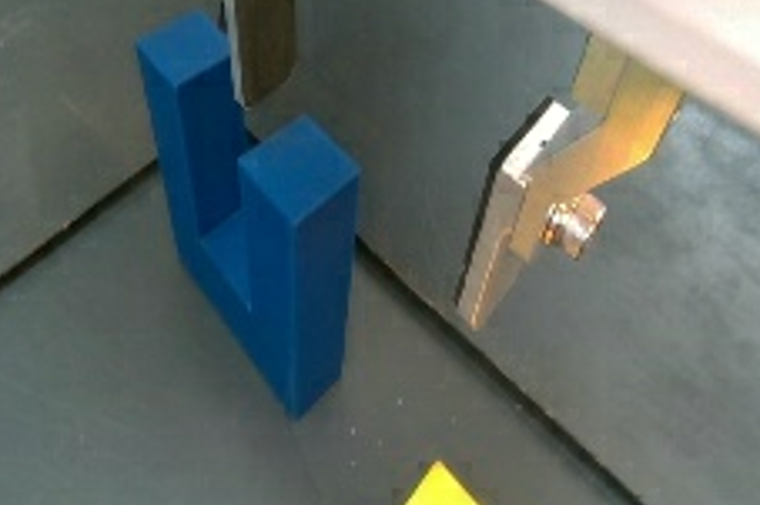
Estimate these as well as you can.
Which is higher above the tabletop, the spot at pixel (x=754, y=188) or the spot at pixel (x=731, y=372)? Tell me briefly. It's the spot at pixel (x=754, y=188).
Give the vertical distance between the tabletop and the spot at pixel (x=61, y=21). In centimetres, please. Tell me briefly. Its height is 6.1 centimeters.
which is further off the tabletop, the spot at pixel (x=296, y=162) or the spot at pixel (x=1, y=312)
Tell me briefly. It's the spot at pixel (x=296, y=162).
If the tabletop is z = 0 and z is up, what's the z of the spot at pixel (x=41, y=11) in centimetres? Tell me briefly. Its height is 6.6 centimeters.
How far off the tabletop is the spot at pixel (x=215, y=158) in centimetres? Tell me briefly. It's 6.5 centimeters up.
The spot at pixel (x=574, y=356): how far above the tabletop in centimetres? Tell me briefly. Its height is 2.7 centimeters.
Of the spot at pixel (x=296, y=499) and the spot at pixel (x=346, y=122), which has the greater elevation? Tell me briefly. It's the spot at pixel (x=346, y=122).
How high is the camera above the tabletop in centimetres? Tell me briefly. The camera is at 22.0 centimeters.
